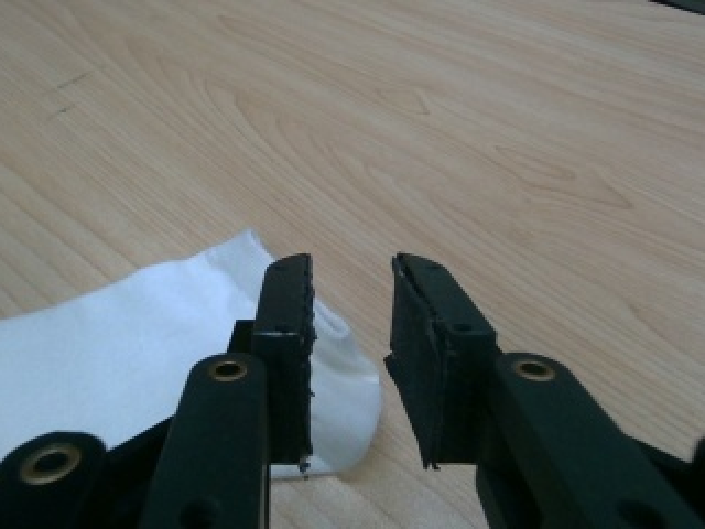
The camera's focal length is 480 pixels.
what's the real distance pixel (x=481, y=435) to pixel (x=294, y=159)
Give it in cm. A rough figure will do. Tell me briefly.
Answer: Close to 16 centimetres.
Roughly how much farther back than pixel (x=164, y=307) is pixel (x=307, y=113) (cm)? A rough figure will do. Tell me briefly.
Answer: My estimate is 7 centimetres.
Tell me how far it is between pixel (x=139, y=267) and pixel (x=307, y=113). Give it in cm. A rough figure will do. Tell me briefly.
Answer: Around 11 centimetres.
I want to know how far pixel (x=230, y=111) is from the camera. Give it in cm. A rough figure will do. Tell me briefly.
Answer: About 24 centimetres.
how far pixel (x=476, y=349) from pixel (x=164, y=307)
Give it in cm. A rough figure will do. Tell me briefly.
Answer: approx 12 centimetres
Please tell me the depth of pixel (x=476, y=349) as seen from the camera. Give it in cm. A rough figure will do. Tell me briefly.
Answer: The depth is 7 centimetres.
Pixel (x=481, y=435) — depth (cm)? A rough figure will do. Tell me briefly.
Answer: Looks like 8 centimetres.
